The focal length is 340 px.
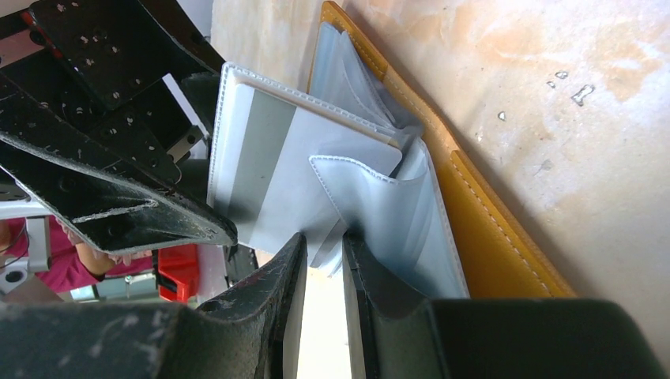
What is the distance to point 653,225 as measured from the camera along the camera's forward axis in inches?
2.38

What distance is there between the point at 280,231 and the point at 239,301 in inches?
2.63

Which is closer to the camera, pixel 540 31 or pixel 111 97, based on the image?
pixel 540 31

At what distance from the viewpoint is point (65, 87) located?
0.160m

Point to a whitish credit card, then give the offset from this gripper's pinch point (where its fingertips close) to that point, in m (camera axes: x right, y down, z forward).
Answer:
[280, 170], offset (-0.015, -0.028, -0.029)

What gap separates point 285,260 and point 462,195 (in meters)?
0.056

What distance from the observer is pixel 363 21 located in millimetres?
144

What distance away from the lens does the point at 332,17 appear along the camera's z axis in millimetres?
153

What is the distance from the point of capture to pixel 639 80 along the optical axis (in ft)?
0.202

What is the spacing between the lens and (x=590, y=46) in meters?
0.068

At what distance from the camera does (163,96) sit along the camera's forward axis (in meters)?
0.201

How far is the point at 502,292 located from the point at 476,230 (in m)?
0.016

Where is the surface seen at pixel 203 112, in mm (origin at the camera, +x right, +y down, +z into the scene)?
(-75, -45, 195)

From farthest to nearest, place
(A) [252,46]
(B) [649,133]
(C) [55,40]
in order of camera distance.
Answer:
(A) [252,46] > (C) [55,40] > (B) [649,133]

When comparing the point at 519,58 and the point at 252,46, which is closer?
the point at 519,58

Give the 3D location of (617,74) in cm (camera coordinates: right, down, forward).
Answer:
(5.4, -2.2, 6.4)

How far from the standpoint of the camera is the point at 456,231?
0.313 ft
